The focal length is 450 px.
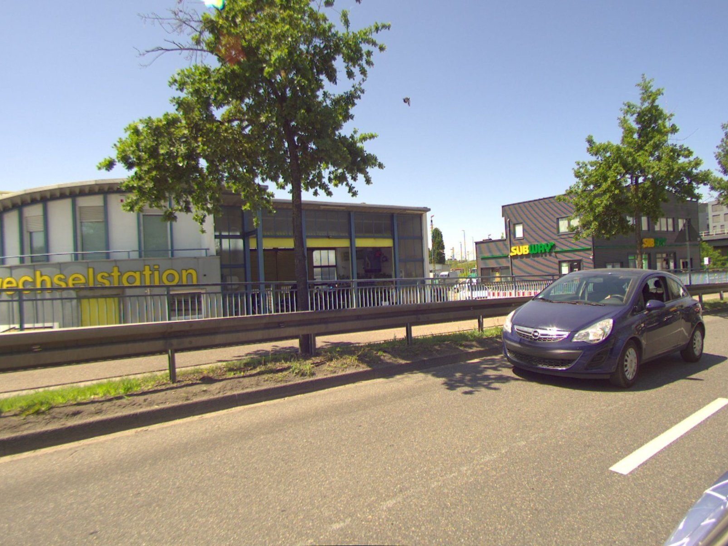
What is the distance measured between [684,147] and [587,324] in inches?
493

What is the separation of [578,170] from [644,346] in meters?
9.99

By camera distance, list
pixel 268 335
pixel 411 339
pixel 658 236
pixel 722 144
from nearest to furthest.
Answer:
pixel 268 335 < pixel 411 339 < pixel 722 144 < pixel 658 236

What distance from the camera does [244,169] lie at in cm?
806

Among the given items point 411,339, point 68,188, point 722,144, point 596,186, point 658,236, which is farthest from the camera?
point 658,236

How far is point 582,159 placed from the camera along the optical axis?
15.2 metres

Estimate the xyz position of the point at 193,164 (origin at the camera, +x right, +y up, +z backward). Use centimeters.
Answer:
(-233, 144, -614)

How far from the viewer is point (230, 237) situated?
838 inches

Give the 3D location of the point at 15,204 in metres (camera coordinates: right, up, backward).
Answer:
(-13.81, 2.64, -17.68)

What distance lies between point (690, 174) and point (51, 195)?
22560 mm

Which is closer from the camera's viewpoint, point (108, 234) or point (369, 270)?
point (108, 234)

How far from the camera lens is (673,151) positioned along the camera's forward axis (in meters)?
14.4

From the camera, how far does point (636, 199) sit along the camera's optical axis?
14336 millimetres

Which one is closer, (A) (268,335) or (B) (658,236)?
(A) (268,335)

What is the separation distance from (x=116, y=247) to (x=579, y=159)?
1735 cm

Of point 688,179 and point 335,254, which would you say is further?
point 335,254

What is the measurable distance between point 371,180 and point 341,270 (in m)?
27.2

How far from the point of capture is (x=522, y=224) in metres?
36.3

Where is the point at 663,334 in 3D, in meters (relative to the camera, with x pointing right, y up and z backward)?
(4.10, -0.81, -6.27)

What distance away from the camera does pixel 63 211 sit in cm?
1745

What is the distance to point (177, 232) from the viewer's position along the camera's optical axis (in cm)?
1846

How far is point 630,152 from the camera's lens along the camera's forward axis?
1374cm

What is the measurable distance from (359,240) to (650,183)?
15.0 m
